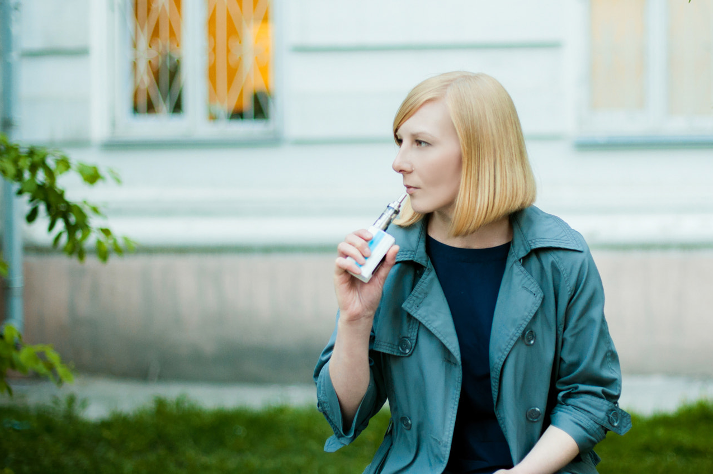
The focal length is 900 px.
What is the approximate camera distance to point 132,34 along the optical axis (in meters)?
7.21

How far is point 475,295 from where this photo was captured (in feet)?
7.38

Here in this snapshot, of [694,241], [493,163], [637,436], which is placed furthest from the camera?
[694,241]

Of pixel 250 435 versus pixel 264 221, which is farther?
pixel 264 221

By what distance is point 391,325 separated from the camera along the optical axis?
224 cm

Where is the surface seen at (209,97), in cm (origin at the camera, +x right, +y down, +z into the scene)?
(-111, -106, 708)

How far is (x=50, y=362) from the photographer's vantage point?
10.5 ft

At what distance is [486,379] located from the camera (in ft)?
7.24

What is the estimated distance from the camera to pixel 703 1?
6620mm

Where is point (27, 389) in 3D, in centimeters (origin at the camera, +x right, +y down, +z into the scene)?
(-226, 106, 645)

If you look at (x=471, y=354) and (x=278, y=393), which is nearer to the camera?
(x=471, y=354)

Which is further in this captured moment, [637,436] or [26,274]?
[26,274]

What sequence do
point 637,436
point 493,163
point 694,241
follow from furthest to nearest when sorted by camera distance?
point 694,241
point 637,436
point 493,163

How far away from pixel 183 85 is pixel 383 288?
527 centimetres

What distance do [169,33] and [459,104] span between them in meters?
5.41

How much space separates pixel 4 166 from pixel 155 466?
201 cm

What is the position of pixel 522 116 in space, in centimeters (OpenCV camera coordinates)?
(120, -87, 646)

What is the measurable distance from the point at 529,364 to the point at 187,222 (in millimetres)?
4971

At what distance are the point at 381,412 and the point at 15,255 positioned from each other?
3067 millimetres

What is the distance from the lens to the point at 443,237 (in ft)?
7.57

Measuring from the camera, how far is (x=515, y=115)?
2.25 m

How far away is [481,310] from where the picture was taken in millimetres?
2240

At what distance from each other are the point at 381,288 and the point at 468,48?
4648mm
